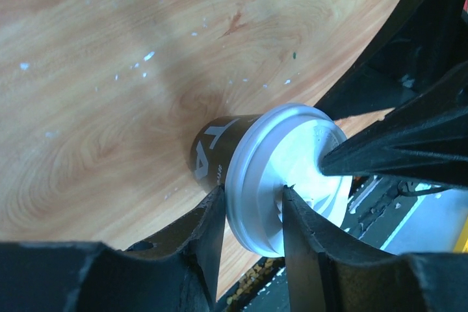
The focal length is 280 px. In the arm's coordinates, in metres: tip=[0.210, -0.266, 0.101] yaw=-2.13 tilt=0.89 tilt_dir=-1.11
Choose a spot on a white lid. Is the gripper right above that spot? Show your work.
White lid: at (294, 134)
Where the gripper would land: (253, 191)
Gap right in the image ≈ 0.014 m
Gap up in the image ≈ 0.030 m
Image right, in the arm's axes = (cos(yaw), sin(yaw)) = (cos(-2.13), sin(-2.13)) = (-0.531, -0.848)
Image up, in the arm's axes = (-sin(yaw), cos(yaw)) = (0.848, -0.531)
Move = gap right × image right + gap up × image up = 0.014 × (-0.531, -0.848) + 0.030 × (0.848, -0.531) = (0.018, -0.028) m
Goal = tip + move = (0.210, -0.266) + (0.018, -0.028) = (0.228, -0.294) m
Length of the move = √(0.018² + (-0.028)²) = 0.033 m
Lined up (within 0.02 m)? 0.033 ≥ 0.02, so no
